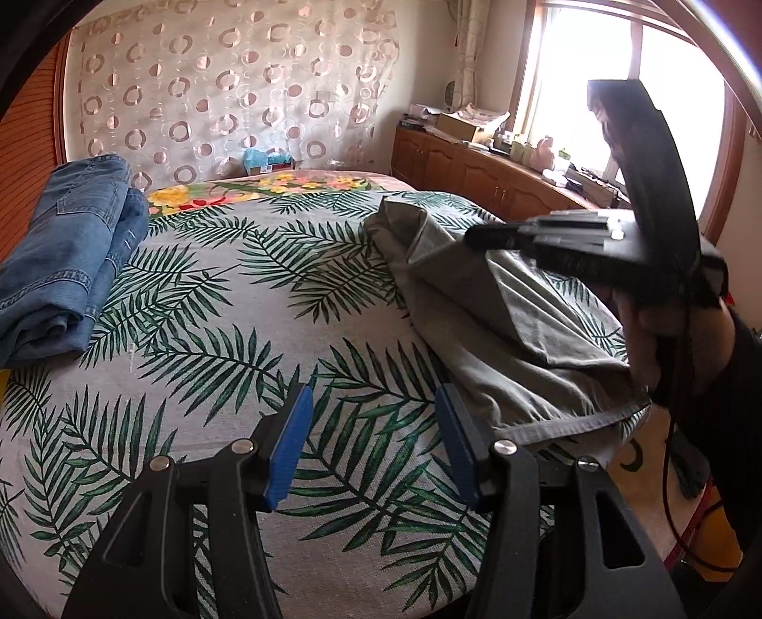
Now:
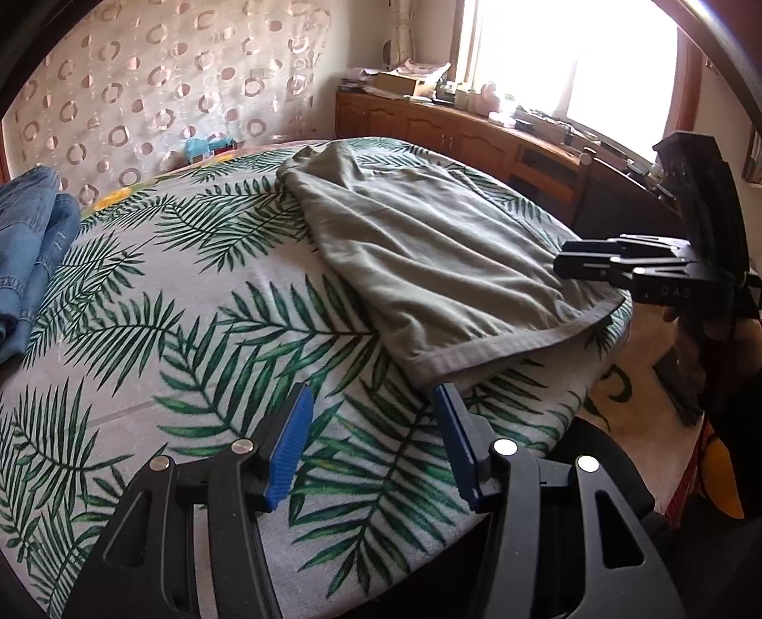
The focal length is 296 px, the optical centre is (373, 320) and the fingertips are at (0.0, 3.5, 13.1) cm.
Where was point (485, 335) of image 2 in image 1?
[542, 419]
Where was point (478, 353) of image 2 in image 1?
[536, 434]
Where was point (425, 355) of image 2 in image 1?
[499, 431]
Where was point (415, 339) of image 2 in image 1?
[494, 418]
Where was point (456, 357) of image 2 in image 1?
[521, 435]
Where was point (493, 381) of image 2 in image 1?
[540, 453]
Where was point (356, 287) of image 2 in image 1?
[445, 363]
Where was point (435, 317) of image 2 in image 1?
[509, 401]
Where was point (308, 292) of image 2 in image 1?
[401, 359]
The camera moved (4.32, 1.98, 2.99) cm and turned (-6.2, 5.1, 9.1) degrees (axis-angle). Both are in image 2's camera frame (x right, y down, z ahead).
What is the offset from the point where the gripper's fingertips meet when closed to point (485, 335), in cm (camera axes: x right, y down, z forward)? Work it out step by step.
In image 1: (542, 419)
Lens distortion: too large to triangulate
Depth ≈ 14.4 cm
Right of the camera ≈ 5.7 cm
Down from the camera ≈ 0.8 cm
From the fingertips = (right, down, depth) - fingertips = (5.7, 0.8, 14.4) - (0.0, 3.5, 13.1) = (5.7, -2.7, 1.3) cm
Between the fingers? no
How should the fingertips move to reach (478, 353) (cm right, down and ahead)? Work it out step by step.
In image 1: (536, 434)
Lens distortion: too large to triangulate
Depth ≈ 13.5 cm
Right of the camera ≈ 5.0 cm
Down from the camera ≈ 1.6 cm
From the fingertips = (right, down, depth) - fingertips = (5.0, 1.6, 13.5) - (0.0, 3.5, 13.1) = (5.0, -1.9, 0.4) cm
Between the fingers? no
